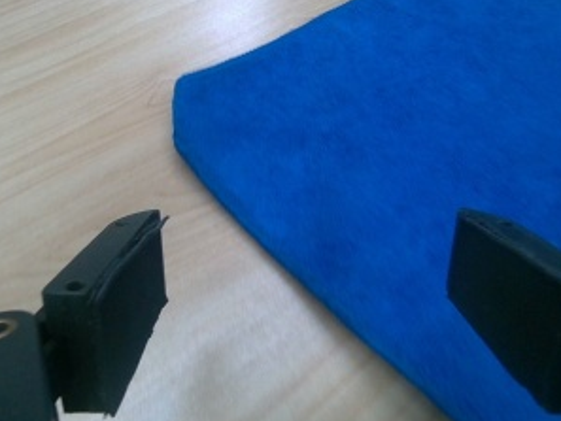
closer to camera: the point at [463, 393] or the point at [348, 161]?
point at [463, 393]
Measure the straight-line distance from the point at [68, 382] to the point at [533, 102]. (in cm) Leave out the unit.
25.4
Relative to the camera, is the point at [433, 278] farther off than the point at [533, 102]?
No.
